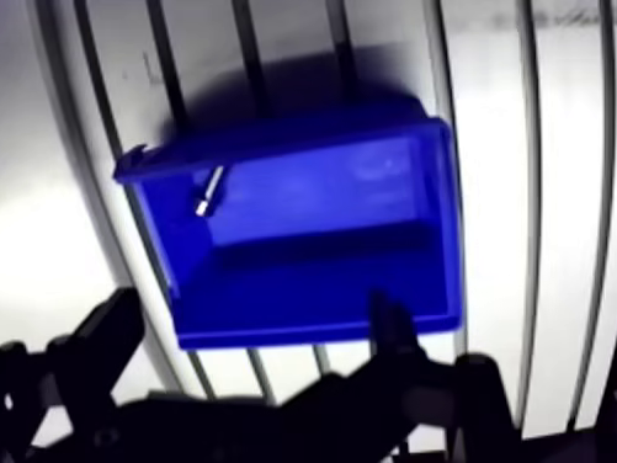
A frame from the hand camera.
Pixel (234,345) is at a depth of 24.0cm.
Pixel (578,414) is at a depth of 32.9cm.
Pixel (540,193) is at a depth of 26.2cm.
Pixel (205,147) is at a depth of 21.9cm.
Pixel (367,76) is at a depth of 24.0cm.
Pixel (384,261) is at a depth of 26.8cm.
